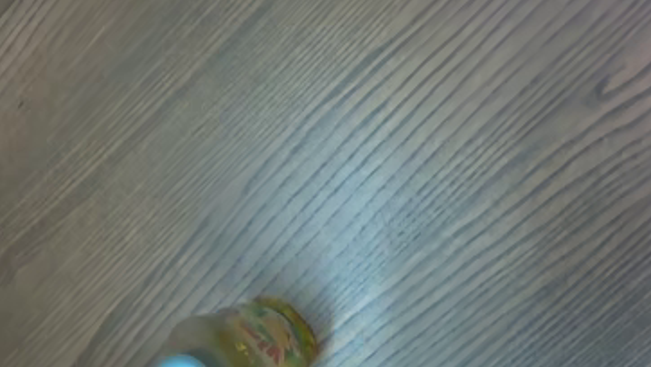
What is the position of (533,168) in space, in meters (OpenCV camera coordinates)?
(0.131, -0.009, 0.385)

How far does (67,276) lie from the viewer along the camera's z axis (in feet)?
1.434

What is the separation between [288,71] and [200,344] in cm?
22.4

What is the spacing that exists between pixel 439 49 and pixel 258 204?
0.161m

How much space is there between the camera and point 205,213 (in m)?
0.422

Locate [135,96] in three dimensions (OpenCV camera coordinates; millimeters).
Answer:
(-146, -67, 442)

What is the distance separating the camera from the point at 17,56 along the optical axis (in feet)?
1.530

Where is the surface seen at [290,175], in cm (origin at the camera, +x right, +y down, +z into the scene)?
(-2.5, -0.5, 41.3)

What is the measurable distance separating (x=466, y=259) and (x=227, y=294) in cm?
16.6

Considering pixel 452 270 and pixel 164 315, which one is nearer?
pixel 452 270

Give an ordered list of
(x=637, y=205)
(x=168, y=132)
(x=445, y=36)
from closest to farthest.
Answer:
(x=637, y=205) → (x=445, y=36) → (x=168, y=132)

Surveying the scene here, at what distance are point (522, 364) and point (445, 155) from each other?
14.2cm

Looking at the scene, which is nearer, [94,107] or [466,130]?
[466,130]

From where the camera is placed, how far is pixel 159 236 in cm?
42.6

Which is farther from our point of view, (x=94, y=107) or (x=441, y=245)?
(x=94, y=107)

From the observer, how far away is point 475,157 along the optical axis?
0.392 meters

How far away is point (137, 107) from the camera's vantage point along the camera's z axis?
1.447 ft

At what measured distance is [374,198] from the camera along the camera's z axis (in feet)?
1.314

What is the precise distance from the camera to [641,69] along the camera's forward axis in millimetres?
380

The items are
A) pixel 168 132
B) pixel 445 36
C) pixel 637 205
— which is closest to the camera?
pixel 637 205

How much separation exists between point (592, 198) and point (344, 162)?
0.515 ft

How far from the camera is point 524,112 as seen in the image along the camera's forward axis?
15.34 inches

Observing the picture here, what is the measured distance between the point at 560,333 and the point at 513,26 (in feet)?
0.649
